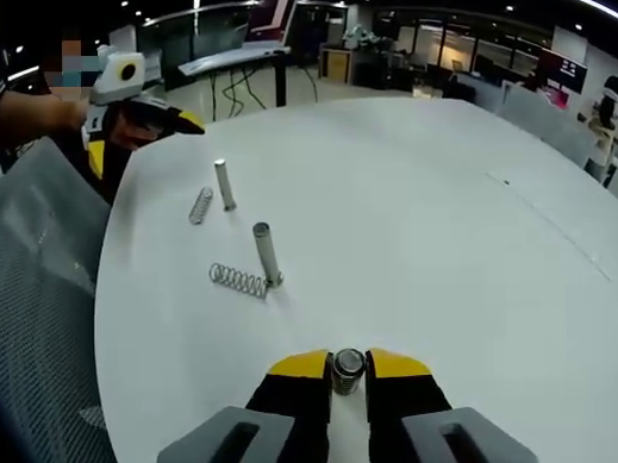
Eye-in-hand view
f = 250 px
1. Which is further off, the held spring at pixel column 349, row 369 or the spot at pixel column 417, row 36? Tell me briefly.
Probably the spot at pixel column 417, row 36.
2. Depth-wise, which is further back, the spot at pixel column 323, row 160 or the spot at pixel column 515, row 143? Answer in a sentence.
That would be the spot at pixel column 515, row 143.
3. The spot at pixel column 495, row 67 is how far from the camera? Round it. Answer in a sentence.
The depth is 2.65 m.
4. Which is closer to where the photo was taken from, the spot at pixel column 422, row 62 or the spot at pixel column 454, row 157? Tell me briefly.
Should be the spot at pixel column 454, row 157.
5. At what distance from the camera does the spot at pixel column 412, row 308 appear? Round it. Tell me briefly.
0.18 m.
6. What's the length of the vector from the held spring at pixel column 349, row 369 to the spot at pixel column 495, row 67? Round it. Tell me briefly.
Roughly 4.86 m.
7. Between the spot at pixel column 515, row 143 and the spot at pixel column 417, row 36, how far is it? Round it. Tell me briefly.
roughly 4.81 m
